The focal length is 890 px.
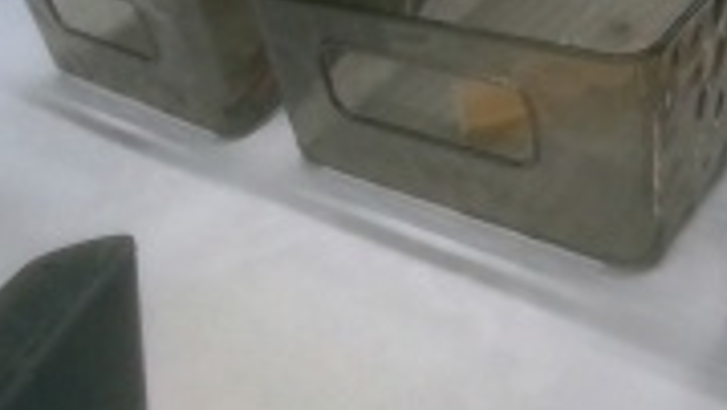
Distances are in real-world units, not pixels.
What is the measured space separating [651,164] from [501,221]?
2.46 inches

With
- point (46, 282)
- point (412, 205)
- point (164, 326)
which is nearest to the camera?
point (46, 282)

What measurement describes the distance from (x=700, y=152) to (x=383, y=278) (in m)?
0.11

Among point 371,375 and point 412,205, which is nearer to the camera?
point 371,375

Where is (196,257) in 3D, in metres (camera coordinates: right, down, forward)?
(-0.061, 0.019, 0.322)

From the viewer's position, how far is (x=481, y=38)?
0.25 metres

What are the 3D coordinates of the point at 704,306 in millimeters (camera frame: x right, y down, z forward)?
(99, 29, 254)

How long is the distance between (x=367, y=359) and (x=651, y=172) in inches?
3.89

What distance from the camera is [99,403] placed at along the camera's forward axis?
81 millimetres

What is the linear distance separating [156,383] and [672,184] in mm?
169

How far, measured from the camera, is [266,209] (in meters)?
0.34

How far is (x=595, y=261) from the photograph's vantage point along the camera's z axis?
27.8cm

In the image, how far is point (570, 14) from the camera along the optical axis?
396 mm

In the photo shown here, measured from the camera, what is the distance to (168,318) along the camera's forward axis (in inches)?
11.78

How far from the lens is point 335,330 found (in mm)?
278

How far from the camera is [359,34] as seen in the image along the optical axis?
280 millimetres

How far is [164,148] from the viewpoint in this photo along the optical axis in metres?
0.39

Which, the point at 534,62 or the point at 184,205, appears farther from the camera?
the point at 184,205

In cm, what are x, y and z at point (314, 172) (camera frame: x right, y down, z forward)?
(-1.9, -1.3, 34.7)

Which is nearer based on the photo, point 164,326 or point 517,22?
point 164,326

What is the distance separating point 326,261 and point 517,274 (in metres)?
0.07

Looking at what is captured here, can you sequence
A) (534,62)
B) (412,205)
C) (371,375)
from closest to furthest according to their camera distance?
(534,62) < (371,375) < (412,205)
